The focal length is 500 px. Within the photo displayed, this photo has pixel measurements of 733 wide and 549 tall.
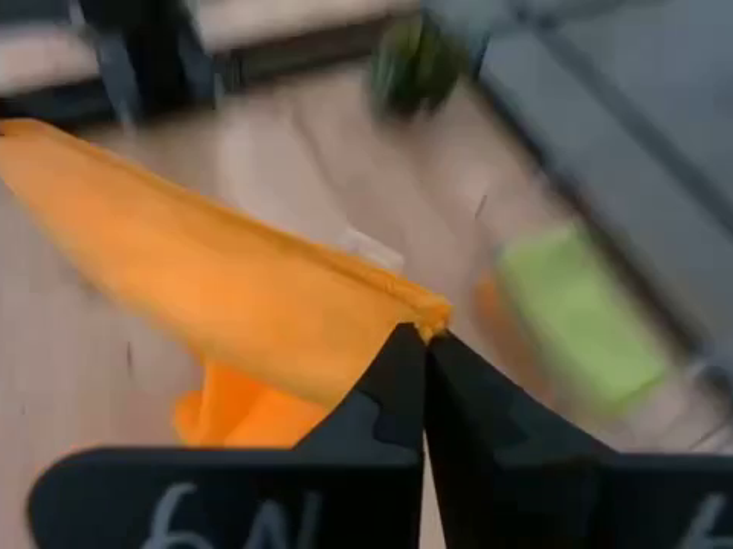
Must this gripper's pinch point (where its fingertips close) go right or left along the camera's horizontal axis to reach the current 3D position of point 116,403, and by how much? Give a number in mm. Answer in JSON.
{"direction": "left", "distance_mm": 223}

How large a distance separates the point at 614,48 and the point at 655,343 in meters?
1.76

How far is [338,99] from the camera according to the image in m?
0.62

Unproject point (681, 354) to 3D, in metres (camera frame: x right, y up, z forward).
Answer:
(0.314, -0.080, 0.486)

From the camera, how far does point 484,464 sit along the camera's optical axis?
0.06 meters

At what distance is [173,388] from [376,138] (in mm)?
357

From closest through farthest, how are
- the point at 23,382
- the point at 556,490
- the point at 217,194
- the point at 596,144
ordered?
1. the point at 556,490
2. the point at 23,382
3. the point at 217,194
4. the point at 596,144

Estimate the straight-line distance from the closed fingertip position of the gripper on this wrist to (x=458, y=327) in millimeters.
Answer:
382

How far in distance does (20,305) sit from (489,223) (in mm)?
470

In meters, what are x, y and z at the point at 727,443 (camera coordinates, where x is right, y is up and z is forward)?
(0.332, -0.155, 0.446)

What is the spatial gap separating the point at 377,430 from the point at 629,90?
6.654ft

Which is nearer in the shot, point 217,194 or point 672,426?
point 672,426

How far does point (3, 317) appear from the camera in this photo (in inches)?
17.47

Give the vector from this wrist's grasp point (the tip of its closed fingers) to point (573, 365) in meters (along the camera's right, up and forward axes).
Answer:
(0.153, -0.054, 0.282)

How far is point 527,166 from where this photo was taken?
593 mm

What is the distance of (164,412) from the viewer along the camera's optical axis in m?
0.42

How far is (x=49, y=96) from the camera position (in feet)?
1.76

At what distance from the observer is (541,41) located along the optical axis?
181.2 centimetres

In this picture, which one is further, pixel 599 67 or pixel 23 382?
pixel 599 67

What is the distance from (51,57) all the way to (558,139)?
1.40 metres

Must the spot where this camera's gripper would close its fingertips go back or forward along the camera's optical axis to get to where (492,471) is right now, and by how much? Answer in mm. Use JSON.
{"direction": "back", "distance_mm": 51}

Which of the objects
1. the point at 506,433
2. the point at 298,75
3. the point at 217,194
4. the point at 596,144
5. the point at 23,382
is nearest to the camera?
the point at 506,433

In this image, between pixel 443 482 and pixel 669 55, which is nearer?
pixel 443 482

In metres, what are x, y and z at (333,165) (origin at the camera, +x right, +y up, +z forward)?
(-0.037, 0.124, 0.564)

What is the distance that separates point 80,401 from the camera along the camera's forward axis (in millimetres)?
416

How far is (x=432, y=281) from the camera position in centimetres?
50.4

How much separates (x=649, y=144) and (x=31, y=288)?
1744 millimetres
